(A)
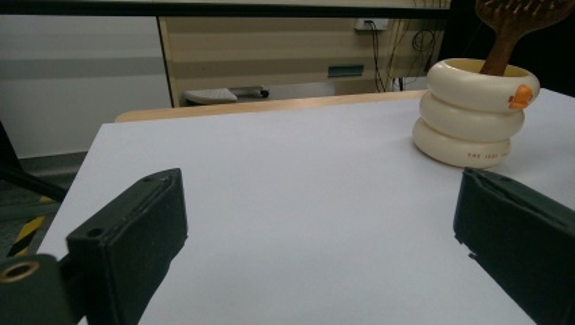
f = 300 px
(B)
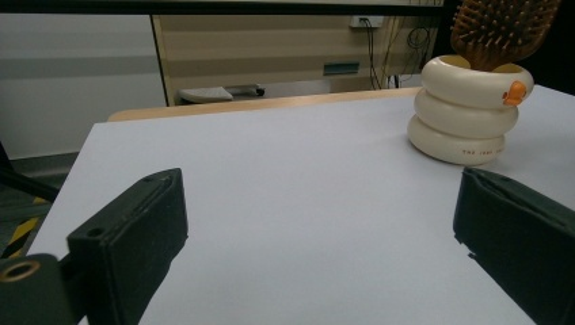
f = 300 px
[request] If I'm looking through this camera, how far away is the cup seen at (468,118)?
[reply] About 28.9 cm.
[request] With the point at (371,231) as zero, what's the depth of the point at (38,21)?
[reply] About 83.9 cm.
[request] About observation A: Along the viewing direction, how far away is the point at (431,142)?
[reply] About 32.4 cm.
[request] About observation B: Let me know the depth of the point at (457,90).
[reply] About 28.3 cm.
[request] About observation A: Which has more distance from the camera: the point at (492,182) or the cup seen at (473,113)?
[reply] The cup seen at (473,113).
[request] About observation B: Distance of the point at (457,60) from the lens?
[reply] About 32.8 cm.
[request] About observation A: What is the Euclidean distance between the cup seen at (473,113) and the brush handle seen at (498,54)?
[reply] About 7.0 cm.
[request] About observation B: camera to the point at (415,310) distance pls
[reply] About 17.5 cm.
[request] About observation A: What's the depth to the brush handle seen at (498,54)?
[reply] About 29.9 cm.
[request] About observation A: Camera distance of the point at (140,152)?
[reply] About 32.3 cm.
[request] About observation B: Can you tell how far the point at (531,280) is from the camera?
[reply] About 6.8 cm.
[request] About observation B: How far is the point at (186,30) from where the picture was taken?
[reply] About 126.5 cm.
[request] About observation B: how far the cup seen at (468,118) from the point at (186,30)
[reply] About 127.0 cm.
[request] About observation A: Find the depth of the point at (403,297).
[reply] About 18.4 cm.
